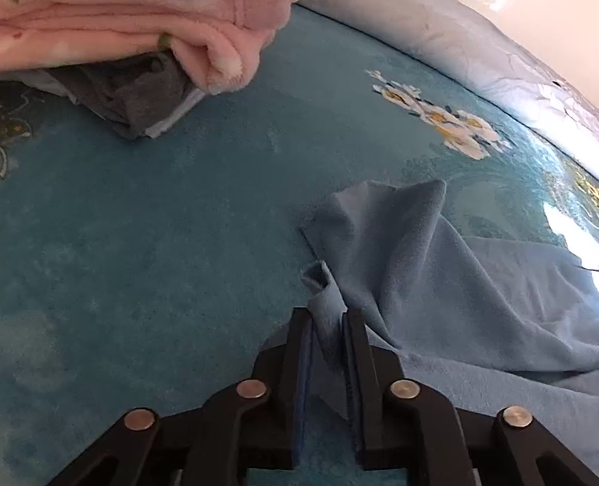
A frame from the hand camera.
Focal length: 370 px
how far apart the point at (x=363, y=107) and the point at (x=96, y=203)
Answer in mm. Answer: 288
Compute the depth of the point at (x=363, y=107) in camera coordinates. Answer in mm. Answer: 369
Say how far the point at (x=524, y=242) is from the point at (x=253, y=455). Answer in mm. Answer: 312
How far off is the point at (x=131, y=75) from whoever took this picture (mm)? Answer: 204
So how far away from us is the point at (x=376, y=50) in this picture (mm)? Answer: 505
